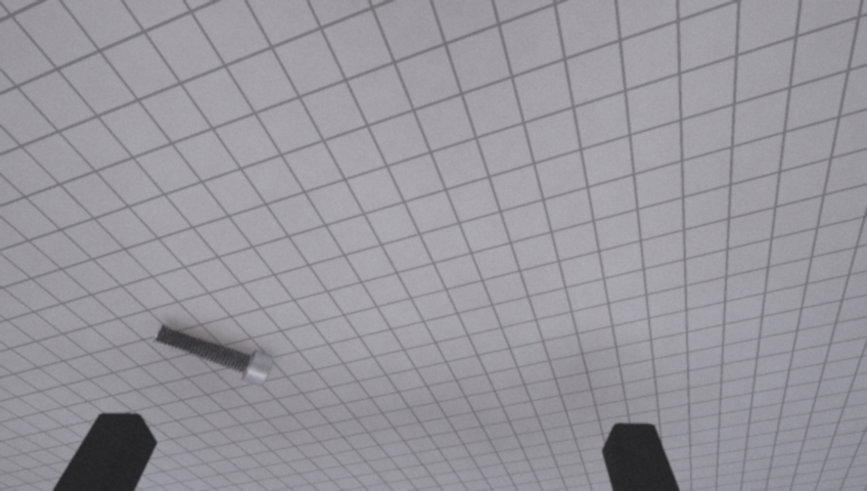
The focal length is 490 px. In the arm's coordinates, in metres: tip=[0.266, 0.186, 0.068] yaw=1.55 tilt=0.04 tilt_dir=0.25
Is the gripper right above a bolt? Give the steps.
Bolt: at (221, 354)
Going straight down, the gripper lands at: (389, 319)
Gap right in the picture ≈ -0.047 m
Gap up in the picture ≈ -0.009 m
Picture right, in the arm's axes = (cos(yaw), sin(yaw)) = (cos(1.55), sin(1.55)) = (0.021, 1.000)
Picture up, in the arm's axes = (-sin(yaw), cos(yaw)) = (-1.000, 0.021)
Move = gap right × picture right + gap up × picture up = -0.047 × (0.021, 1.000) + (-0.009) × (-1.000, 0.021) = (0.008, -0.047) m
Goal = tip + move = (0.266, 0.186) + (0.008, -0.047) = (0.274, 0.139) m
Distance to move = √(0.008² + (-0.047)²) = 0.048 m
Lined up (within 0.02 m)? 0.048 ≥ 0.02, so no
